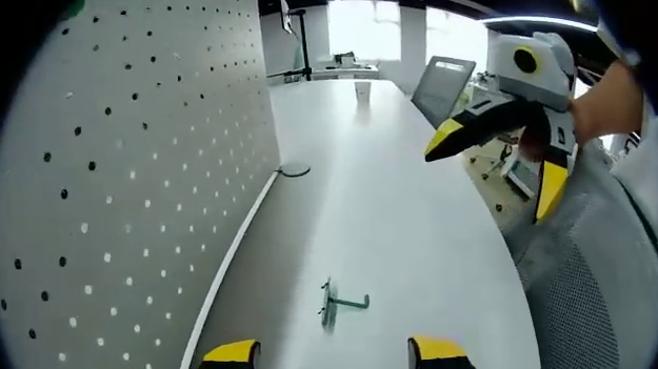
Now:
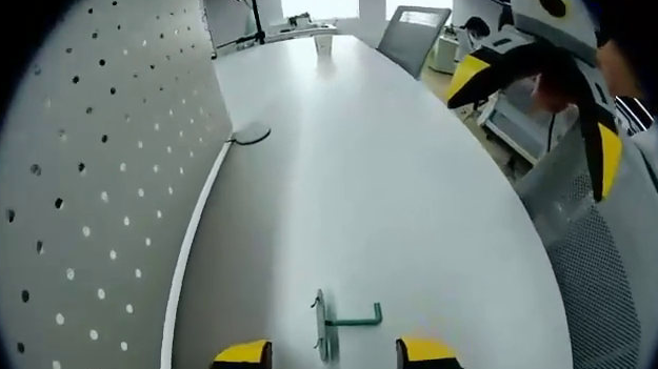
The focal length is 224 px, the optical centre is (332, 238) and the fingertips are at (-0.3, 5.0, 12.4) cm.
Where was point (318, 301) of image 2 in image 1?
[327, 285]
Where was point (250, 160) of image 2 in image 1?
[291, 190]
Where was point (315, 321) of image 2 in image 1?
[322, 297]
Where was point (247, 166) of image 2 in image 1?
[289, 195]
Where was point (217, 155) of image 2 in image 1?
[266, 181]
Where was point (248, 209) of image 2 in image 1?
[286, 226]
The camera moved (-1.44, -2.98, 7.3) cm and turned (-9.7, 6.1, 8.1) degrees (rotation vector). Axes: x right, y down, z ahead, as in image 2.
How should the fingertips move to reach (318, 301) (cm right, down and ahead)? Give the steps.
In image 1: (327, 285)
Lens distortion: small
Without the rotation = (327, 285) rotated by (9.7, -6.1, -8.1) degrees = (307, 249)
Shift in y = 249 - 301 = -52 px
Pixels from centre = 249 - 238 = 11 px
Depth = (focal length × move down - pixels from centre × move ahead) / shift = (224 × (-2.98) - 11 × 7.3) / (-52) = (-667.52 - 80.3) / (-52) = -747.82 / (-52) = 14.4 cm
Right of the camera ≈ -1.0 cm
Down from the camera ≈ 4.2 cm
Offset = (right, down, depth) - fingertips = (-1.0, 4.2, 14.4) - (-0.3, 5.0, 12.4) = (-0.7, -0.8, 2.0) cm
If I closed now, would that point be between the fingertips? no
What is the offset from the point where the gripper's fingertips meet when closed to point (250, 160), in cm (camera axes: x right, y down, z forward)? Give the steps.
In image 1: (291, 190)
Lens distortion: small
Without the rotation = (291, 190) rotated by (9.7, -6.1, -8.1) degrees = (253, 155)
Shift in y = 155 - 160 = -5 px, too small to triangulate
Depth by eye ≈ 23.9 cm
Right of the camera ≈ -9.8 cm
Down from the camera ≈ -9.2 cm
Offset = (right, down, depth) - fingertips = (-9.8, -9.2, 23.9) - (-0.3, 5.0, 12.4) = (-9.5, -14.2, 11.5) cm
If I closed now, would that point be between the fingertips? no
